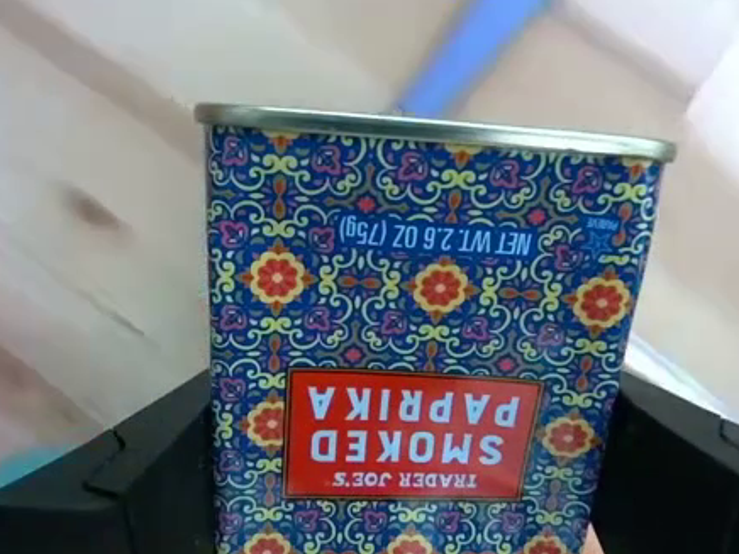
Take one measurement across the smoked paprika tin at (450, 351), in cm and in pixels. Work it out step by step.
Actual span ≈ 6.0 cm
Edge pixels: (211, 351), (624, 351)
Span in pixels = 624 − 211 = 413 px
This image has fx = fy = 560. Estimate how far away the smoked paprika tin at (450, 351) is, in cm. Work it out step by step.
Distance from the camera = focal length × actual span / span in pixels = 560 × 6.0 / 413 = 8.1 cm
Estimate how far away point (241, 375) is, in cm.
7.9
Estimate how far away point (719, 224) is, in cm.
19.3
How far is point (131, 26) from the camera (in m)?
0.185
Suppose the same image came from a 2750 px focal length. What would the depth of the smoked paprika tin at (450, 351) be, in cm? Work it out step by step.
Distance from the camera = focal length × actual span / span in pixels = 2750 × 6.0 / 413 = 40.0 cm
